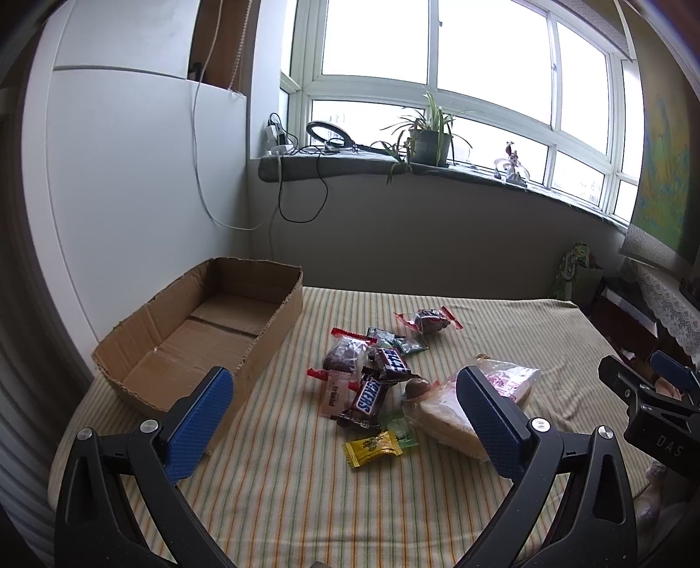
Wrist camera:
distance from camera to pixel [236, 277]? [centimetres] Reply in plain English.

Looking through the camera, pixel [236, 277] is about 39.5cm away.

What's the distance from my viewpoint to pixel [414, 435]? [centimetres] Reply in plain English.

The photo places pixel [414, 435] at a depth of 21.9cm.

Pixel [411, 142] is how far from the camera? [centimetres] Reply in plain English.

Seen from the camera, pixel [411, 142] lies at a depth of 63.5cm.

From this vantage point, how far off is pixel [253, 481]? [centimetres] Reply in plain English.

Pixel [253, 481] has a depth from the camera of 17.1cm.

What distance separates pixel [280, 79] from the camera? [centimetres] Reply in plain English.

The range from the camera to pixel [280, 79] is 84.7cm.

